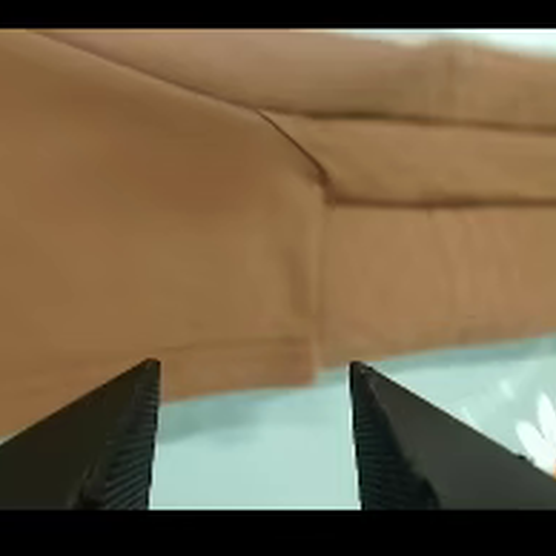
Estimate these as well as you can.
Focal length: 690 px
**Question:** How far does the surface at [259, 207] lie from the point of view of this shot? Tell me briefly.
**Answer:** Roughly 31.0 centimeters.

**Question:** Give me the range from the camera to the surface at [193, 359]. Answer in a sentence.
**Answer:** Its depth is about 29.4 centimeters.

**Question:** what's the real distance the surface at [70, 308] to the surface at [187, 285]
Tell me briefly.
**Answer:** Around 5.0 centimeters, point to point.

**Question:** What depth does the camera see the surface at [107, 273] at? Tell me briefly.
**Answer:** Close to 27.6 centimeters.

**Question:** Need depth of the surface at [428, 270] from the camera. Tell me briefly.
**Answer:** 35.7 centimeters, roughly.

